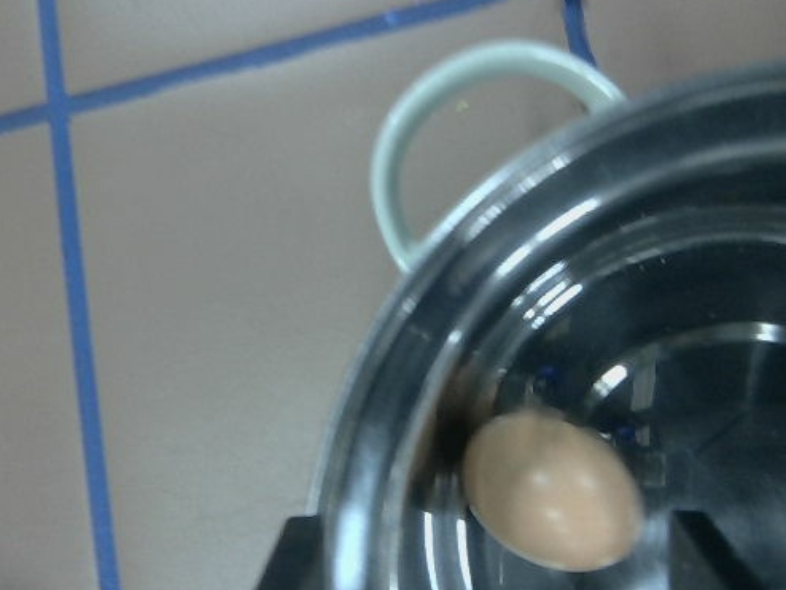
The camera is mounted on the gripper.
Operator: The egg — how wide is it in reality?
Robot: 4.4cm
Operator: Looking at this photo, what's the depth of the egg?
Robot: 22.5cm
